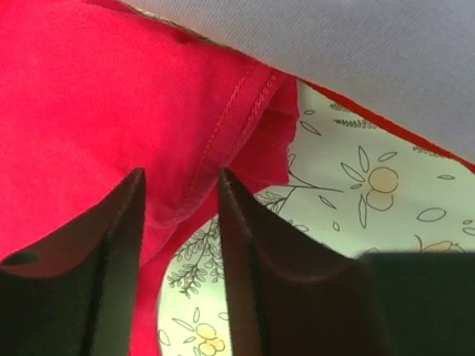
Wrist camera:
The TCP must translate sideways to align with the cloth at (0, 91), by 0.08 metres to the left.
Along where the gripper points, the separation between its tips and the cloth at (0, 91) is 0.05 metres.
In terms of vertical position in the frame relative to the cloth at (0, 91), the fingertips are further down.
